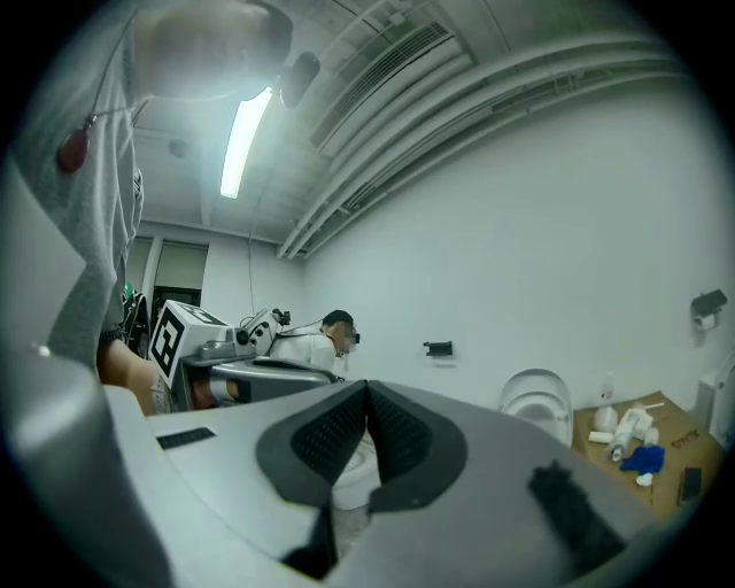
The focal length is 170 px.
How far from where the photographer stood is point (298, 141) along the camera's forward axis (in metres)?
1.28

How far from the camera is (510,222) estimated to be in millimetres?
851

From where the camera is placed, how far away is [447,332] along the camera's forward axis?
1104mm

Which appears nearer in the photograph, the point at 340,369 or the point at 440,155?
the point at 440,155

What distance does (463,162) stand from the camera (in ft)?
3.53

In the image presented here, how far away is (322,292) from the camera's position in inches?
96.00

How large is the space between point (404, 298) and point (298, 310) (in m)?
2.03

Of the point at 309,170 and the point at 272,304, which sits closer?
the point at 309,170

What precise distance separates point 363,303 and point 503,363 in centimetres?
130.3

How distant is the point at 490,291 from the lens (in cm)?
92.7

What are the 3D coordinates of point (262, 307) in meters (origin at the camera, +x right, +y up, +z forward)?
(-1.697, -0.217, 2.439)

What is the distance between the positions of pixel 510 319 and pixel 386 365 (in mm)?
1033

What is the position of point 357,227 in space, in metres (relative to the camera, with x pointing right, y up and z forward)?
(-0.157, 0.779, 1.975)

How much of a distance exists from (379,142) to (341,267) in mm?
1410

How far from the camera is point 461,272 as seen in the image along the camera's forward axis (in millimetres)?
1076

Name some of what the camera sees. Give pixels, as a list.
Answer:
- raised seat [538,405]

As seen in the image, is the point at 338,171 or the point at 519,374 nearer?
the point at 519,374

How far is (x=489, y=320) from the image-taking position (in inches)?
35.99
